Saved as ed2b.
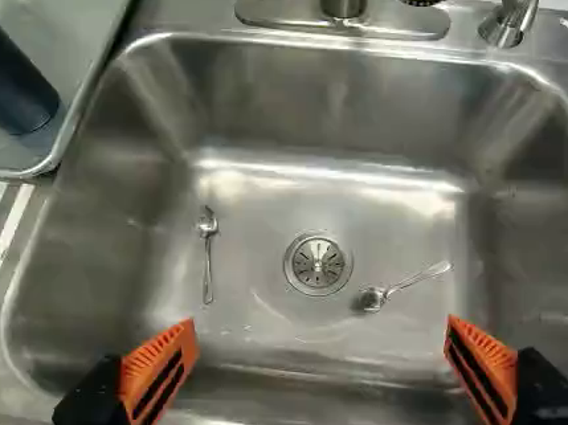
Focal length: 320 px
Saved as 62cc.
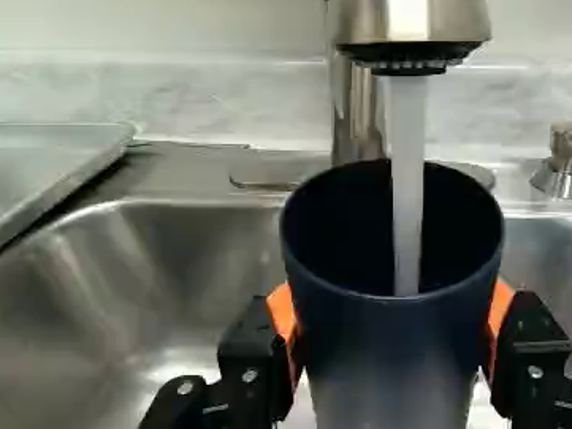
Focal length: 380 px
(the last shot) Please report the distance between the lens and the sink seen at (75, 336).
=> Roughly 0.395 metres
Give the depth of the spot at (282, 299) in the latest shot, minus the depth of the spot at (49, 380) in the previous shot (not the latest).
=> -0.126 metres
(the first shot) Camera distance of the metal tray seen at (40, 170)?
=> Roughly 0.321 metres
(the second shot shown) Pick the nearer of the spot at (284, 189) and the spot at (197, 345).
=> The spot at (284, 189)
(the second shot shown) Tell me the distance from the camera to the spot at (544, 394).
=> Roughly 0.100 metres
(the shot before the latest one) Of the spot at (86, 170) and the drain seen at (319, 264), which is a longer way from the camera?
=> The drain seen at (319, 264)
